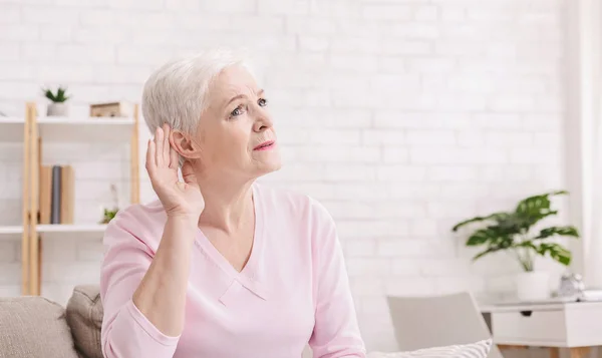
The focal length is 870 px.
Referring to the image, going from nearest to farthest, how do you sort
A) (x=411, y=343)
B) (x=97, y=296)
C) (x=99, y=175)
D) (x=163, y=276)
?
(x=163, y=276) → (x=97, y=296) → (x=411, y=343) → (x=99, y=175)

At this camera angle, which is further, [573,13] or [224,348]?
[573,13]

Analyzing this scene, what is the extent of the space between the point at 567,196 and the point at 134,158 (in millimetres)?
2254

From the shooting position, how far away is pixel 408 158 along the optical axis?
4.43 meters

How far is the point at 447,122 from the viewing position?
4477 millimetres

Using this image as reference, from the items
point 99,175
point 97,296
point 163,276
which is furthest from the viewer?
point 99,175

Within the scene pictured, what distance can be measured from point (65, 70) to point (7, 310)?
7.95ft

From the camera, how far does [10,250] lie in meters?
4.03

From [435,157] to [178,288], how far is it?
3.02 m

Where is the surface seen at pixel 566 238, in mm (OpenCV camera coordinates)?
(1397, 312, 4598)

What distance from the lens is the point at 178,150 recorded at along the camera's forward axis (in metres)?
1.83

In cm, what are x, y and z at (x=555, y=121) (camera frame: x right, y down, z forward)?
(134, -30, 461)

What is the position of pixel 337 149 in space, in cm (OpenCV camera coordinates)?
(18, -15, 436)

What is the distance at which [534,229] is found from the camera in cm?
453

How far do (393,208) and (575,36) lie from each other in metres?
1.33

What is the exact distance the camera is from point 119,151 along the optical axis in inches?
164

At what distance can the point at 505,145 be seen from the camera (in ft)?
14.9

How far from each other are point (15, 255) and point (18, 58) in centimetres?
92

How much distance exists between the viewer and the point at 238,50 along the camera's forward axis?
1.87 meters

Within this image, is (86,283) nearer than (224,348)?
No

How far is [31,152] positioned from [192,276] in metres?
2.23

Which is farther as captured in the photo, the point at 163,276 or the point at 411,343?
the point at 411,343

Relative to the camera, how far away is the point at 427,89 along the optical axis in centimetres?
448
